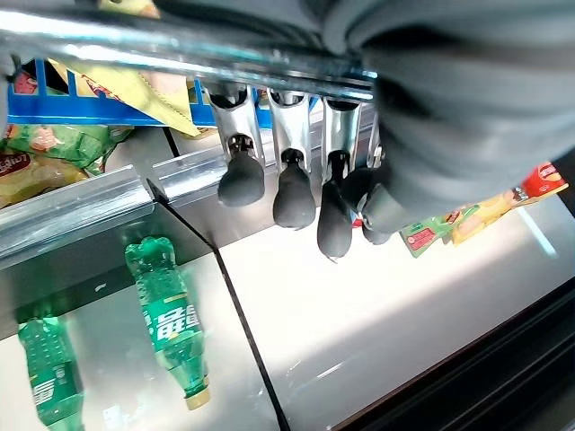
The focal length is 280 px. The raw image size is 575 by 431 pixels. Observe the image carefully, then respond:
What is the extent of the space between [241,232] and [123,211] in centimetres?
24.9

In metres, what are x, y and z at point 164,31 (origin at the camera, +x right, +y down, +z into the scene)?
(-0.028, -0.043, 0.061)

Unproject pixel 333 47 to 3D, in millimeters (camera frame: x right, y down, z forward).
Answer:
(9, -41, 62)

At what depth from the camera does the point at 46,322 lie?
0.434 meters

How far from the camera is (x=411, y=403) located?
1.516 feet

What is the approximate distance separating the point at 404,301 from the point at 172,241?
0.446m

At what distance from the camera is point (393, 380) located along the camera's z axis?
0.511m

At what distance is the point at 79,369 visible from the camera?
0.465 metres

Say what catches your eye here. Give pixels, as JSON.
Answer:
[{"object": "metal handle", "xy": [181, 44]}]

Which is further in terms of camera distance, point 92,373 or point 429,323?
point 429,323

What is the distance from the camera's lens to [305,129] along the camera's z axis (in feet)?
0.426

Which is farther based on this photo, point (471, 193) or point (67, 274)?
point (67, 274)

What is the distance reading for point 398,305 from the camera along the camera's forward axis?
558 mm

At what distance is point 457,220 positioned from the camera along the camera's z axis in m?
0.548

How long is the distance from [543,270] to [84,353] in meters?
0.911

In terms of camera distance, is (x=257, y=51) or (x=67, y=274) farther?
(x=67, y=274)

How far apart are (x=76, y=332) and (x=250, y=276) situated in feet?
0.996

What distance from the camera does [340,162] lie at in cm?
13.4
